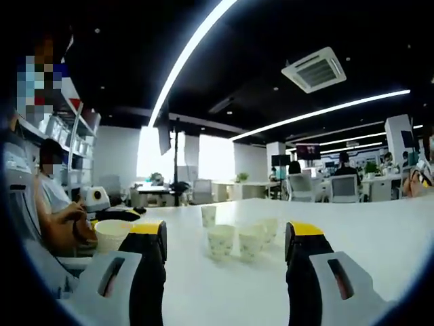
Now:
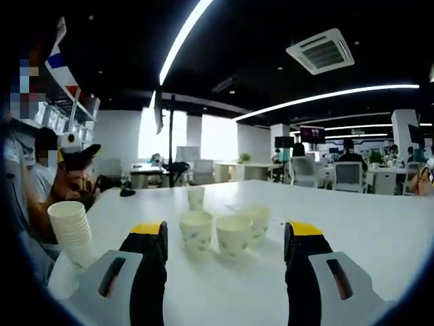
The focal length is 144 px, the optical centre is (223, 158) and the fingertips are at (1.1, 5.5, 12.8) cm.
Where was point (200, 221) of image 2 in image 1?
[214, 233]
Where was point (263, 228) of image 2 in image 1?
[264, 241]
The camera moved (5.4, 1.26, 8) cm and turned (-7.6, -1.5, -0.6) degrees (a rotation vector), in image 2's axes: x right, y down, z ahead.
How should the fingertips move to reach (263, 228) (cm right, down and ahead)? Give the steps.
Same point in image 1: (264, 241)
Lens distortion: too large to triangulate
Depth by eye ≈ 27.5 cm
Right of the camera ≈ 8.6 cm
Down from the camera ≈ 15.0 cm
From the fingertips = (right, down, depth) − fingertips = (8.6, 15.0, 27.5) − (1.1, 5.5, 12.8) = (7.5, 9.5, 14.7) cm
Between the fingers? no
